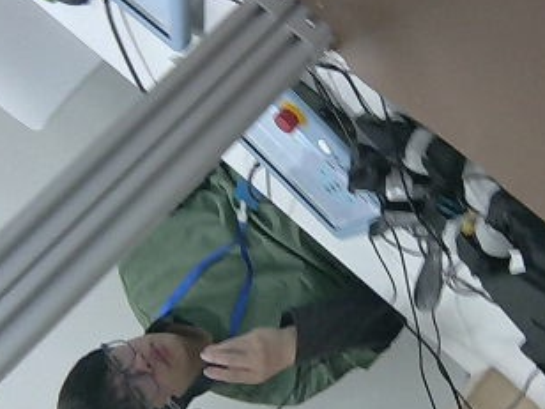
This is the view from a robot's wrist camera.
Q: From where this photo was taken, how far away is the surface at (337, 91)?
A: About 0.735 m.
Q: From where this photo was taken, how far away is the surface at (529, 266)?
A: About 0.595 m.
Q: From where this photo was taken, how far away is the surface at (96, 257)?
A: About 0.529 m.
